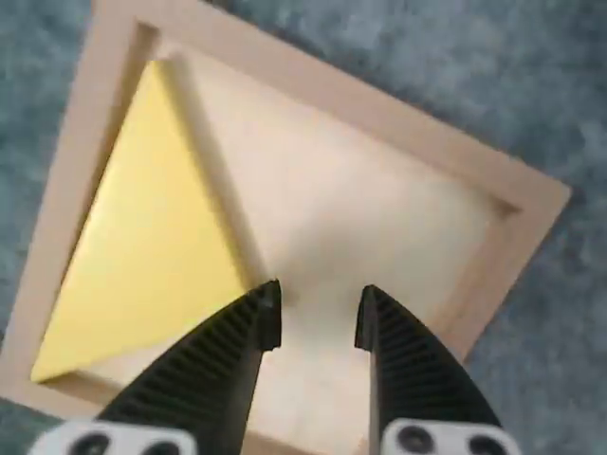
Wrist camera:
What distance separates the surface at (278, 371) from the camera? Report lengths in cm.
13.8 cm
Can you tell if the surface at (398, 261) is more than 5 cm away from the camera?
Yep
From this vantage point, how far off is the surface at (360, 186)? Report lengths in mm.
118 mm
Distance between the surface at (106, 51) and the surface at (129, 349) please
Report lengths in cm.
8.6 cm
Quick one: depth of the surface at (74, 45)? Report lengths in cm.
11.0 cm
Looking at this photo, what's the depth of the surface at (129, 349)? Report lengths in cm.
13.3 cm
